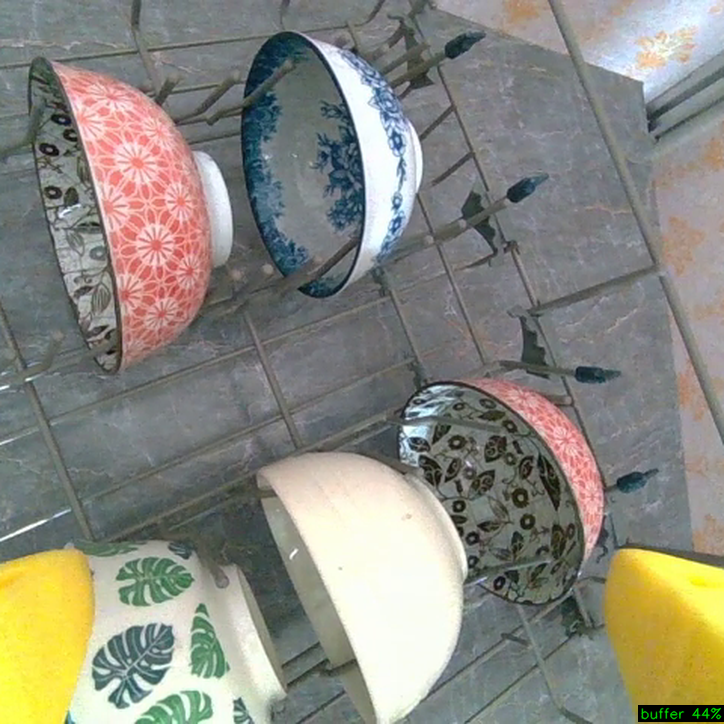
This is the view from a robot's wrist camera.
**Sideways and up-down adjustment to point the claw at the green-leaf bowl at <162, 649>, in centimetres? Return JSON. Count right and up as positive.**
{"right_cm": -6, "up_cm": -10}

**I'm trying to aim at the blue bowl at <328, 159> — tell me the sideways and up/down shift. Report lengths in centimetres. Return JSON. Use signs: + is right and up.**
{"right_cm": -1, "up_cm": 3}

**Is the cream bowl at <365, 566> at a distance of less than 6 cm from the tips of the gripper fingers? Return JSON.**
{"answer": false}

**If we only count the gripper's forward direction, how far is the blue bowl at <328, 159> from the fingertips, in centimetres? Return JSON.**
{"answer_cm": 26}

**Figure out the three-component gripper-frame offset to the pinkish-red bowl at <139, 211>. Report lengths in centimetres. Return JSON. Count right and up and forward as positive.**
{"right_cm": -7, "up_cm": 3, "forward_cm": 12}

